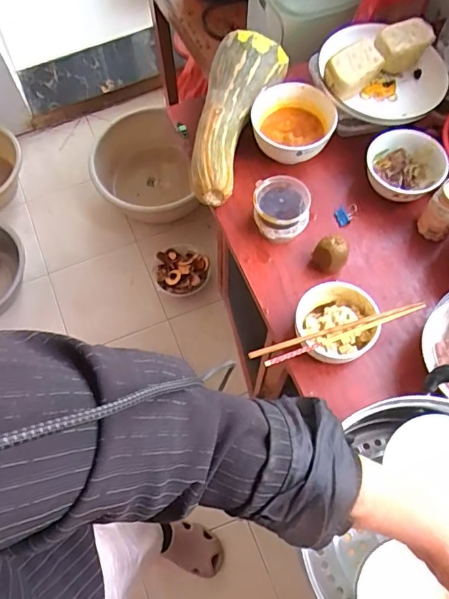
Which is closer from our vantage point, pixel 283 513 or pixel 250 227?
pixel 283 513

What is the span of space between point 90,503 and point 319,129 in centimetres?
72.6

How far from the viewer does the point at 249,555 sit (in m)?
1.139

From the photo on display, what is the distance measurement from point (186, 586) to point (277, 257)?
84.0 centimetres

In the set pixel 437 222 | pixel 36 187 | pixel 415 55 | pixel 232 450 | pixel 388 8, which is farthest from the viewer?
pixel 36 187

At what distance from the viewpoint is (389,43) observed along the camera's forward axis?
0.772 meters

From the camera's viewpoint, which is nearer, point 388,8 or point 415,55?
point 415,55

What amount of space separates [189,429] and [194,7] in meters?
1.104

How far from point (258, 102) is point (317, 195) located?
0.164 m

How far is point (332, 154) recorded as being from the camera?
30.82 inches

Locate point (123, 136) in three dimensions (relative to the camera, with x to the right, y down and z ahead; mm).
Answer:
(-319, -506, 1572)

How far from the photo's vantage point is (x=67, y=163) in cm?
167.7

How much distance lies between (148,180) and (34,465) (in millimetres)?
1495

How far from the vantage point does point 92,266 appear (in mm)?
1537

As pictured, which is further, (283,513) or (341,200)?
(341,200)

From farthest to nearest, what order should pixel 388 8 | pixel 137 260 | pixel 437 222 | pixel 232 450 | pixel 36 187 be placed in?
pixel 36 187 > pixel 137 260 > pixel 388 8 > pixel 437 222 > pixel 232 450

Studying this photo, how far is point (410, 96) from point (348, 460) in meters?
0.659

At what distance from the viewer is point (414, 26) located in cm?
77.3

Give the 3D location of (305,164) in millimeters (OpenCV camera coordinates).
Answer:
(125, -208, 790)

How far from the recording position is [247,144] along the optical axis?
78.5cm

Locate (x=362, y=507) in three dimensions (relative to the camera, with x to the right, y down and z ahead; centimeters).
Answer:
(9.1, 13.7, 31.9)

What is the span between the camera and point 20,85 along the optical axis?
1.655 meters

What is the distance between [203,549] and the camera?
3.732 ft
